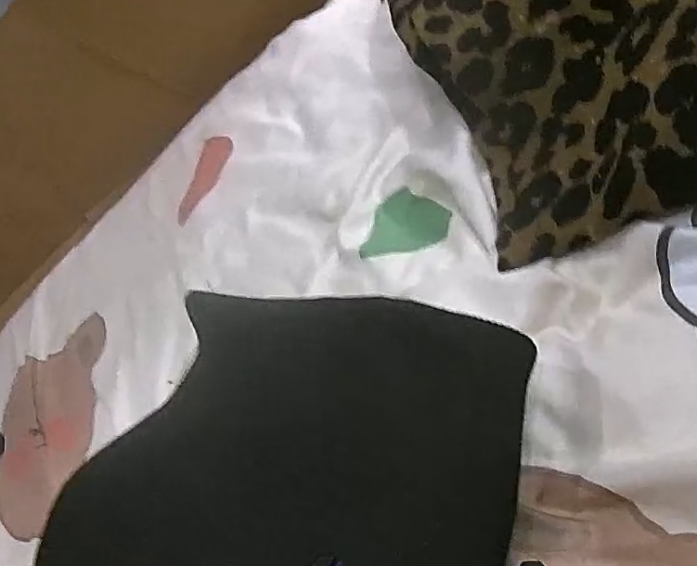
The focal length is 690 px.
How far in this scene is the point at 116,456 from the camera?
0.357 m

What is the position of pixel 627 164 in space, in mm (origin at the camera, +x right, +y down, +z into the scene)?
(97, -45, 229)

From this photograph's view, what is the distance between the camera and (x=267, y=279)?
15.91 inches

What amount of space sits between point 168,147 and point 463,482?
487 millimetres

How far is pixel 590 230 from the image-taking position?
242 mm

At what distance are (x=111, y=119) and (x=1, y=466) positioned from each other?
0.341 metres

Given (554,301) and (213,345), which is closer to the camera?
(554,301)

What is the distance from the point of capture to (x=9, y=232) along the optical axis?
76.3 centimetres

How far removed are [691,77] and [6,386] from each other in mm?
657

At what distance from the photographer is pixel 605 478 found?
208 mm

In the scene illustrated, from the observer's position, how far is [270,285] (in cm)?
40.0

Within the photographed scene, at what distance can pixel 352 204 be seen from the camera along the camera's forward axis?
37.2cm

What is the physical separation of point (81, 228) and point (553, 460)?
67.3 centimetres

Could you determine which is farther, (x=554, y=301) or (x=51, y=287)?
(x=51, y=287)

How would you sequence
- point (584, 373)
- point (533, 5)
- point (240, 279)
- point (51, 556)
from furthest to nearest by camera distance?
point (240, 279) → point (51, 556) → point (533, 5) → point (584, 373)

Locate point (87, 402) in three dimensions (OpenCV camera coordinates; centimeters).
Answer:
(-19.8, 8.2, 48.9)

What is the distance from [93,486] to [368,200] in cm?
21.5

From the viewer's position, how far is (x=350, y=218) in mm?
368

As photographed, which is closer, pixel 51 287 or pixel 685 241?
pixel 685 241

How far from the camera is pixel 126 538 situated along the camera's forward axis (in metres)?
0.318

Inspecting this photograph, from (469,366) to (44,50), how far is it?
52.4 centimetres

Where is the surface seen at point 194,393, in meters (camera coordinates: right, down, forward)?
(-0.081, 0.056, 0.352)

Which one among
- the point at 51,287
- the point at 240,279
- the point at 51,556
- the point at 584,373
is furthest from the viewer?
the point at 51,287
